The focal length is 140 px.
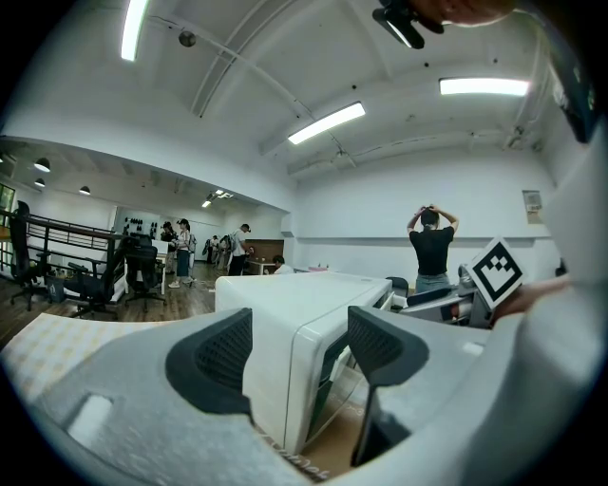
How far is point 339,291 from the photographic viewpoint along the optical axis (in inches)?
9.90

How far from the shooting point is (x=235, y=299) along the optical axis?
7.63 inches

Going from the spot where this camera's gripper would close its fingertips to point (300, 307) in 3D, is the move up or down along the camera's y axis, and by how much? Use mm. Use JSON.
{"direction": "down", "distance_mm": 29}

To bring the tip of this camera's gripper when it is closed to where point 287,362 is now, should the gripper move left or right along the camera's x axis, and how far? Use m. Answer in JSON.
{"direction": "left", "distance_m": 0.023}

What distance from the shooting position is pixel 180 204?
14.431 ft

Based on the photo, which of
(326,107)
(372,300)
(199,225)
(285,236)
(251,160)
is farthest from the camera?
(199,225)

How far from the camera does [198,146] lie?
6.539 ft

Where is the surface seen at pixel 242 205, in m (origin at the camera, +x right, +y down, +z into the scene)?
(-2.596, -1.481, 5.761)

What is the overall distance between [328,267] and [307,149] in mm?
2757

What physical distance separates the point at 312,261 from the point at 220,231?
14.250 ft

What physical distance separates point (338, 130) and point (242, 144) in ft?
6.64

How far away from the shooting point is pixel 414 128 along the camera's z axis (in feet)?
5.67

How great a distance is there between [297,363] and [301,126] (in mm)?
3144

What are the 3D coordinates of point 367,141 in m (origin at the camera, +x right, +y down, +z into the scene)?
(1.217, -1.889, 2.305)

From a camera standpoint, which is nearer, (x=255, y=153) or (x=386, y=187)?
(x=386, y=187)

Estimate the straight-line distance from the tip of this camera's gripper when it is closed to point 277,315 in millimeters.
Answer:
52

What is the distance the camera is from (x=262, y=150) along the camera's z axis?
9.697 ft

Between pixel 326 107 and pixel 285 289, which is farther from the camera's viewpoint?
pixel 326 107

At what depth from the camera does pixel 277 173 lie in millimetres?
3473

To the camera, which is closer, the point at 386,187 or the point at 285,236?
the point at 386,187

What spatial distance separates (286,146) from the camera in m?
2.91

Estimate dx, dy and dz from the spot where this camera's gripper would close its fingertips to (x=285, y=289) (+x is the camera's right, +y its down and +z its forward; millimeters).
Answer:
(-39, 33, 130)

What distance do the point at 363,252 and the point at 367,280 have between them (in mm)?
2579

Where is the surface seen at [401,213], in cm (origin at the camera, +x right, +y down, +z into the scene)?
(176.5, -49.0, 228.1)

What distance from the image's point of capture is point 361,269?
2.74 meters

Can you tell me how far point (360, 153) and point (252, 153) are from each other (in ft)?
7.63

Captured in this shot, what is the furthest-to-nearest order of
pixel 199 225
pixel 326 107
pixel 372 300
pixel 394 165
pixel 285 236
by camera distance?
1. pixel 199 225
2. pixel 285 236
3. pixel 394 165
4. pixel 326 107
5. pixel 372 300
